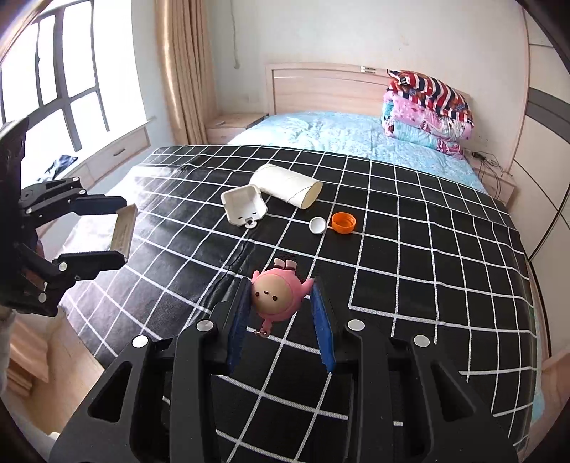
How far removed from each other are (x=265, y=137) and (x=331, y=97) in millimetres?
679

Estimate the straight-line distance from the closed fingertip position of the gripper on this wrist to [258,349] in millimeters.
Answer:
60

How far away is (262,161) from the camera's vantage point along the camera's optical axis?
1.166ft

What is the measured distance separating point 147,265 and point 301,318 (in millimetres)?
179

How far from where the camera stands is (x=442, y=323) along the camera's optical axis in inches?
5.66

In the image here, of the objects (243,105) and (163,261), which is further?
(243,105)

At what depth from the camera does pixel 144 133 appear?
3.739 ft

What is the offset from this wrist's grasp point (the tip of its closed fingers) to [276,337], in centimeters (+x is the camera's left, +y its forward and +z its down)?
(0.7, 2.8, 4.4)

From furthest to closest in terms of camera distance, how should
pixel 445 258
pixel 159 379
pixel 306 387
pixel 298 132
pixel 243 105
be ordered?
1. pixel 243 105
2. pixel 298 132
3. pixel 445 258
4. pixel 306 387
5. pixel 159 379

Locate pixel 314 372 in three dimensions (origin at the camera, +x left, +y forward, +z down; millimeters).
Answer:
(-22, 136, 100)

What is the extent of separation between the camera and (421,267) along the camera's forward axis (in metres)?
0.188

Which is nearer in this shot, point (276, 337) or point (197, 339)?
point (197, 339)

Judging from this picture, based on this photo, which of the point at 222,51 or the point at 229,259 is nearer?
the point at 229,259

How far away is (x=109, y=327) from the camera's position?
0.159 metres

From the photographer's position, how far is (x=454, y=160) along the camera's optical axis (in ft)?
3.007

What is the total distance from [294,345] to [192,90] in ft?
5.685

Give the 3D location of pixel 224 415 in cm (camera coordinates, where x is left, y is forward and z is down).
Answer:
(4.3, 11.4, 13.1)

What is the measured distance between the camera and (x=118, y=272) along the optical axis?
8.17 inches

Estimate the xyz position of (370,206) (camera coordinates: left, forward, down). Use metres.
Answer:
(-0.108, 0.258, -0.036)

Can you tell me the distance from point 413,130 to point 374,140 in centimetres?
27.3

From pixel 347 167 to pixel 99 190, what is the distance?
1.371 meters

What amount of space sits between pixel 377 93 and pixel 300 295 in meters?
1.640

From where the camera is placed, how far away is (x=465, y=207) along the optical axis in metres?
0.244

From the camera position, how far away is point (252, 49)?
125.6 centimetres

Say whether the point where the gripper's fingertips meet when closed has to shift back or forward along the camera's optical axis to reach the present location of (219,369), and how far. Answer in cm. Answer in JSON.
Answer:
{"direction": "back", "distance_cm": 6.7}

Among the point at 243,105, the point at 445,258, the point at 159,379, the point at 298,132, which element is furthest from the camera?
the point at 243,105

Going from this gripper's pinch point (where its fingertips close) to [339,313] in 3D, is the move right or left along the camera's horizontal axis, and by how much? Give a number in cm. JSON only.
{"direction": "right", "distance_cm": 2.2}
